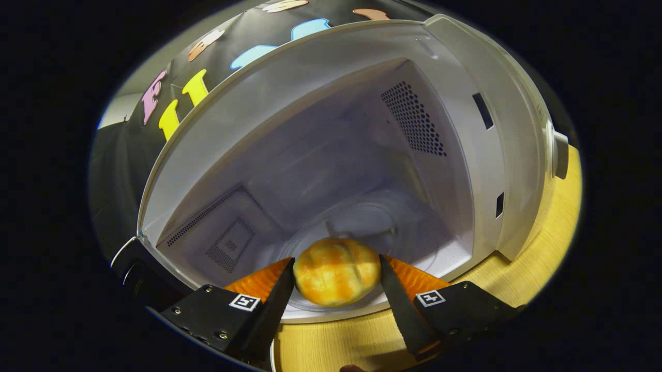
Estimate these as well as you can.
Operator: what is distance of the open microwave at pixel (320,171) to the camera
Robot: 11.2 inches
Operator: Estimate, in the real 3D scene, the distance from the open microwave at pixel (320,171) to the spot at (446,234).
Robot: 8.6 inches
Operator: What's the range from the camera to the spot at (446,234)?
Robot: 5.5 inches
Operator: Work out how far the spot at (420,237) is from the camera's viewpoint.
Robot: 6.1 inches
